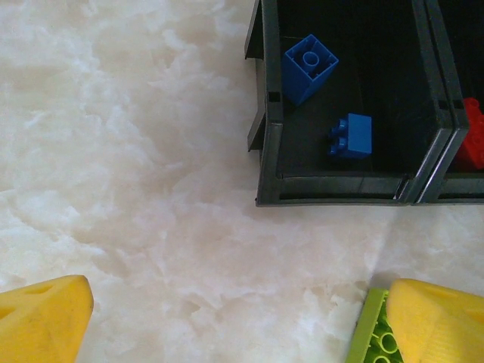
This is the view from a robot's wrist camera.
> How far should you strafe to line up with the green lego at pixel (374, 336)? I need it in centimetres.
9.5 centimetres right
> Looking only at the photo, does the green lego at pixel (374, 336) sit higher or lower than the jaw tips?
lower
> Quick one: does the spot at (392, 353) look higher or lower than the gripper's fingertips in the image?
lower
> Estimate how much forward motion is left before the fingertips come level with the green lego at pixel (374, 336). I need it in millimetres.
69 millimetres
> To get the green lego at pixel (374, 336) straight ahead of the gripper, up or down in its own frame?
down
